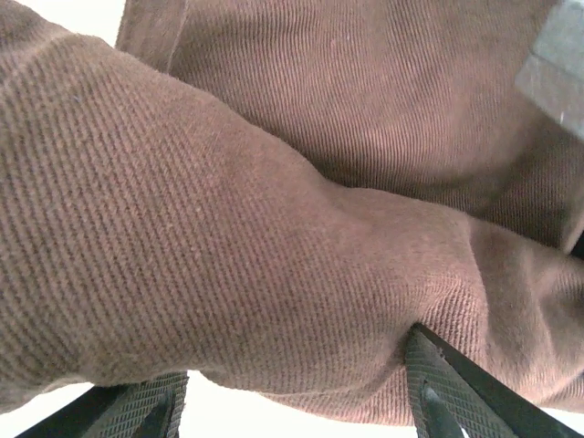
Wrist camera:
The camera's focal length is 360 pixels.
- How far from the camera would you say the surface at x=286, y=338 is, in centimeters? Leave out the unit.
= 7.1
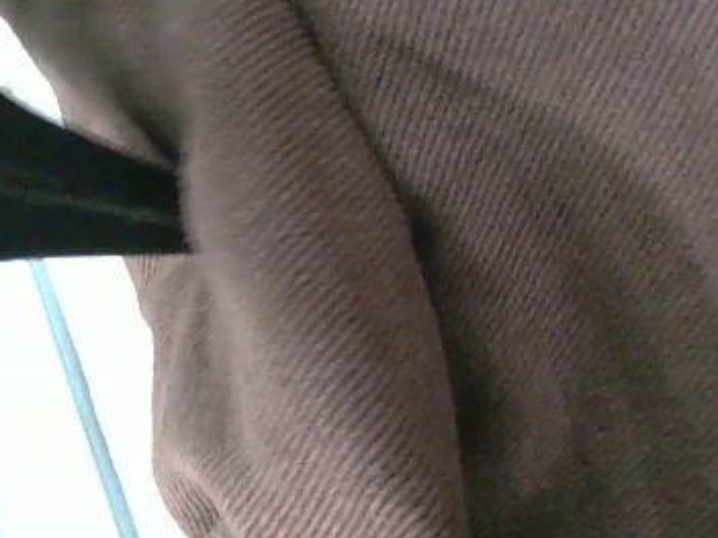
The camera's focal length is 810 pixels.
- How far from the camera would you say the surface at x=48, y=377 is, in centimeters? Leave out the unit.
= 28.6
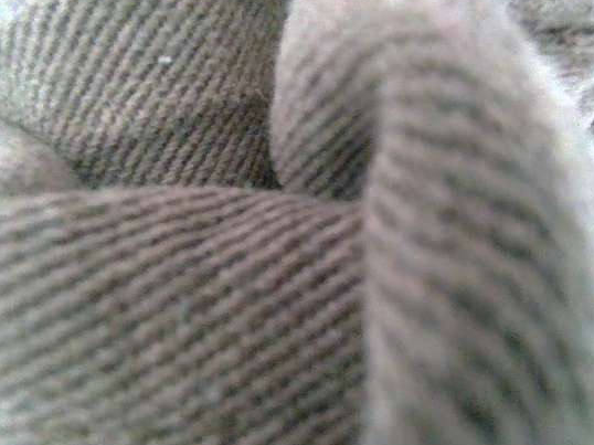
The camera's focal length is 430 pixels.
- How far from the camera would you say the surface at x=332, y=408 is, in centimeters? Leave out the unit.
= 5.4
